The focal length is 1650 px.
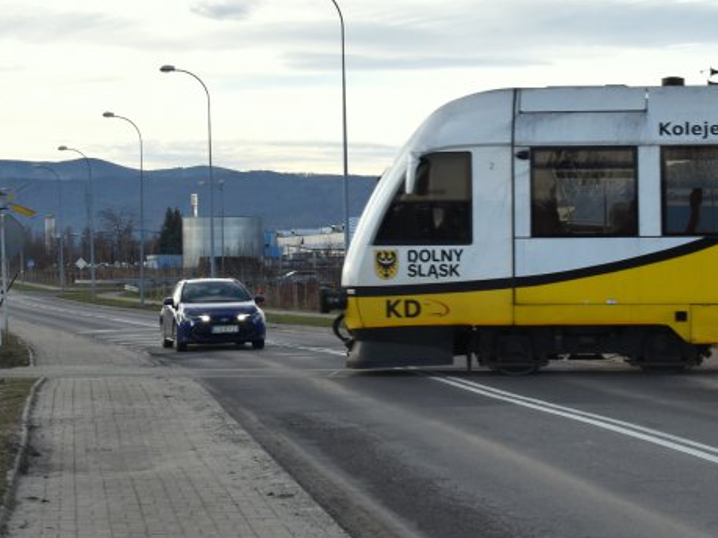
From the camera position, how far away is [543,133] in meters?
22.1

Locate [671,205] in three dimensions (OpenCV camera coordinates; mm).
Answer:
(4163, -844, 21811)

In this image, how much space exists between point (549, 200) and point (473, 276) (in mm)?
1439

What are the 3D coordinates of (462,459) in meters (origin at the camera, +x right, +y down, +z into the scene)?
(0.86, 1.58, 13.70)

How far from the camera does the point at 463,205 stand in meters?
22.1

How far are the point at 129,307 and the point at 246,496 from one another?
217 feet

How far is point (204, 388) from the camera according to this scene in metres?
21.3

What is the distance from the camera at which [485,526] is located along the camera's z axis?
34.2 ft

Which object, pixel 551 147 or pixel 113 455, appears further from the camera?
pixel 551 147

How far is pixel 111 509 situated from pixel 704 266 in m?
12.3

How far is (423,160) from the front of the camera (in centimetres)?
2231

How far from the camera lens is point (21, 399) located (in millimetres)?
19540

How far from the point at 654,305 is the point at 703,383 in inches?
61.8

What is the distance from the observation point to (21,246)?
106 feet

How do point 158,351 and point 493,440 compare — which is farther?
point 158,351

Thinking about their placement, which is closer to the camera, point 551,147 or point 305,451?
point 305,451

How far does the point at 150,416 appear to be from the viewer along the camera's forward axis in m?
17.6

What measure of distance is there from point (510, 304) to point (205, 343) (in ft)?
43.0

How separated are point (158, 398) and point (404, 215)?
4397mm

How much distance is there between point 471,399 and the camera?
1899 cm

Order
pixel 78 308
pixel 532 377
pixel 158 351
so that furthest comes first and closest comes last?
pixel 78 308 > pixel 158 351 > pixel 532 377

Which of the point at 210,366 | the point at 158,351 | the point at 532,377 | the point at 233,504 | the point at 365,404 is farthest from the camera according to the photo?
the point at 158,351

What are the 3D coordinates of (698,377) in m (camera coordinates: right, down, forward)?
(4.51, 1.44, 21.74)
